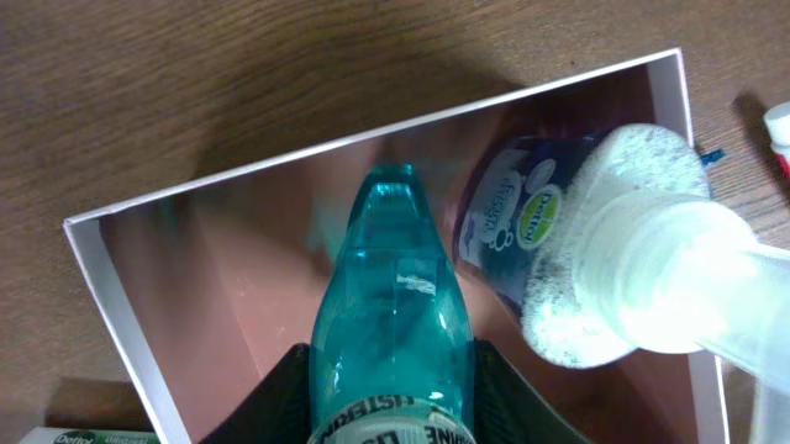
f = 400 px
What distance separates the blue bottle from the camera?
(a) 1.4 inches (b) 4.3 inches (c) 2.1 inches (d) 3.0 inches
d
